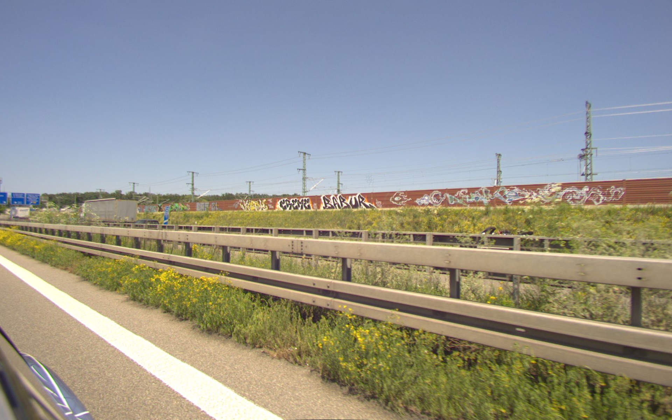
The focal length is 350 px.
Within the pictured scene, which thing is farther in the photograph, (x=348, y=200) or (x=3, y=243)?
(x=348, y=200)

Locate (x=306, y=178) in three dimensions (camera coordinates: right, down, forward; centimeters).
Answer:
(-473, -559, 6673)

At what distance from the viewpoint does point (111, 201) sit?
1769 inches

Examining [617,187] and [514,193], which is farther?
[514,193]

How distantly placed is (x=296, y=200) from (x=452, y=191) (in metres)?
24.7

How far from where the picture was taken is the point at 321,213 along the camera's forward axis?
47995 millimetres

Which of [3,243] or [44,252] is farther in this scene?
[3,243]

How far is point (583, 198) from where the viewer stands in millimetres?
30247

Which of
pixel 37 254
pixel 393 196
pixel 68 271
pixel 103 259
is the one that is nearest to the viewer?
pixel 68 271

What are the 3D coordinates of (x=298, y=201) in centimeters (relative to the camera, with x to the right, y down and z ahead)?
(-495, -106, 5394)

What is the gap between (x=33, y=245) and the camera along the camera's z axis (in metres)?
12.7

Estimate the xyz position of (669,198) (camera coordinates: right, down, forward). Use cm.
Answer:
(2590, -74, 2669)

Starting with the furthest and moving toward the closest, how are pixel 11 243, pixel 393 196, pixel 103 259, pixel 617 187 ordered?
pixel 393 196 > pixel 617 187 > pixel 11 243 > pixel 103 259

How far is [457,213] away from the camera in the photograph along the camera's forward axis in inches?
1398

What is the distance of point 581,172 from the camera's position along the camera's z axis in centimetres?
3831

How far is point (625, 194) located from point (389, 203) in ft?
73.2

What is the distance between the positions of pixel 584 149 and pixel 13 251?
4767 cm

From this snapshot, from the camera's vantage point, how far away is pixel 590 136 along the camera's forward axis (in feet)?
123

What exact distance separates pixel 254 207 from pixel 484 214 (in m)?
39.8

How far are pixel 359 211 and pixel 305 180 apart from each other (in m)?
25.2

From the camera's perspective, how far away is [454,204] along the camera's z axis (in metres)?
37.7

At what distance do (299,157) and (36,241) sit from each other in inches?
2112

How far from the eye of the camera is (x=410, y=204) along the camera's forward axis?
41.2 metres
